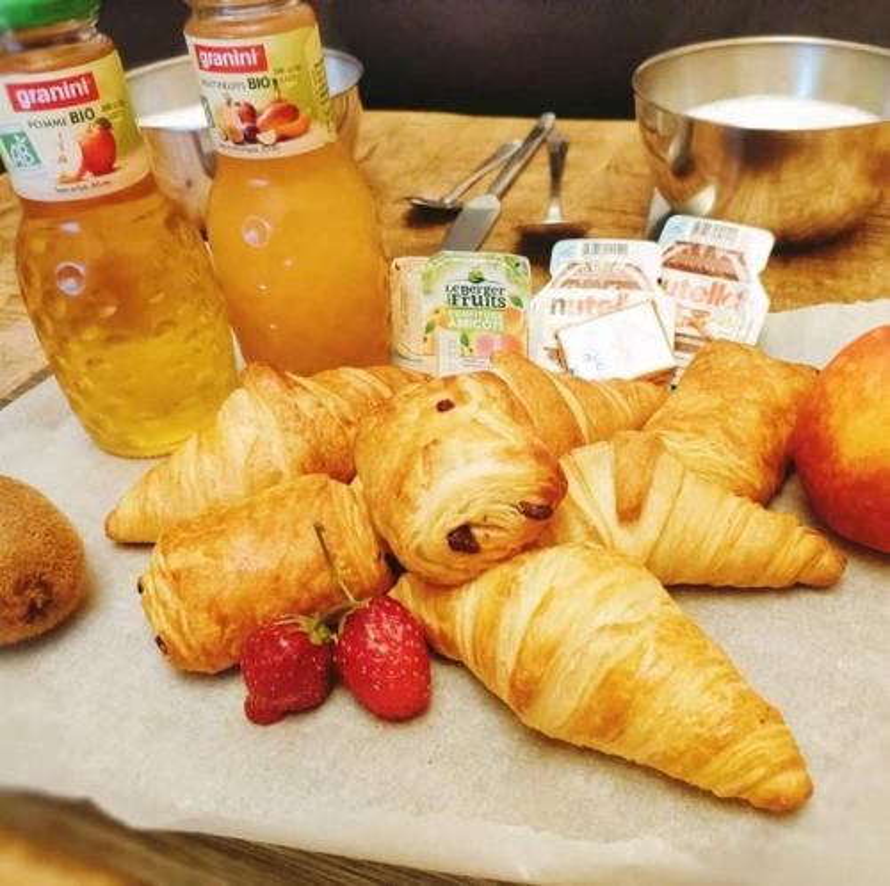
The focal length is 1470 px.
- the croissant at x=614, y=671 to the nutella packet at x=714, y=281 straight line (cm): 22.8
- the croissant at x=614, y=671_width (cm): 5.7
- greater camera distance (the strawberry at x=385, y=659, the nutella packet at x=714, y=281): nutella packet
- the strawberry at x=385, y=659 grasp width (cm): 3.0
